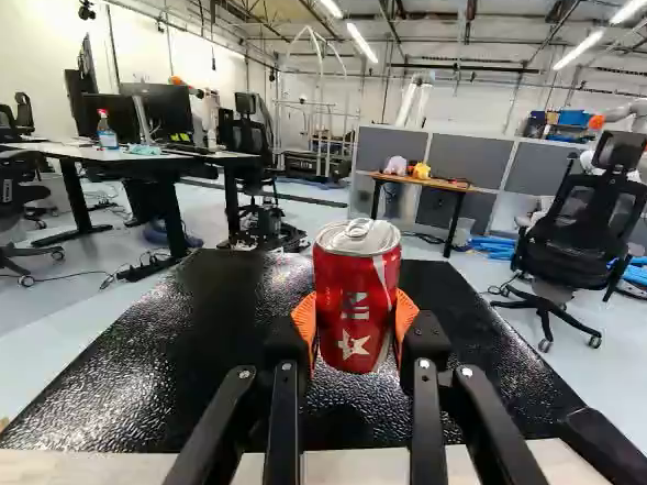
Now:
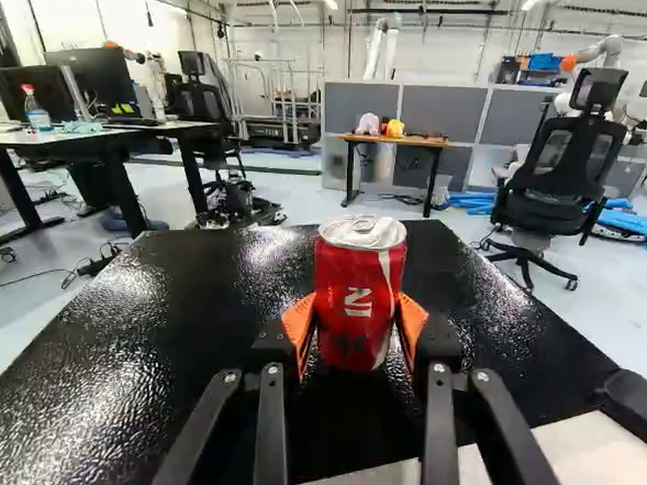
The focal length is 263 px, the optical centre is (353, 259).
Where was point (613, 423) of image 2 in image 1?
[571, 451]
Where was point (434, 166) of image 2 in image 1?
[457, 209]
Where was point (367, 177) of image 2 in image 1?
[391, 213]
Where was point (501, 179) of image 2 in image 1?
[522, 227]
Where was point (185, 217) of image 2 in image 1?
[219, 235]
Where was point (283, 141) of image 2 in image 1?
[316, 174]
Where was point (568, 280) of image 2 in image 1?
[591, 337]
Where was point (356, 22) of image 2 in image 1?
[393, 75]
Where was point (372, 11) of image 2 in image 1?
[409, 66]
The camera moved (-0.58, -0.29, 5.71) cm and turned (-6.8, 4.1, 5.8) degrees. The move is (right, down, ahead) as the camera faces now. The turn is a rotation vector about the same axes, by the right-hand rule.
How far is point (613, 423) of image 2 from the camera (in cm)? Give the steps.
Same point in image 1: (571, 451)
Lens distortion: too large to triangulate
Depth by eye ≈ 17.0 cm
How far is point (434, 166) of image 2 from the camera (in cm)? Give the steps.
Same point in image 1: (457, 209)
Lens distortion: small
With the camera's turn undone = (457, 209) rotated by (6.8, -4.1, -5.8) degrees = (432, 168)
Parallax in x = 432 − 434 = -2 px, too small to triangulate
Depth by eye ≈ 258.5 cm
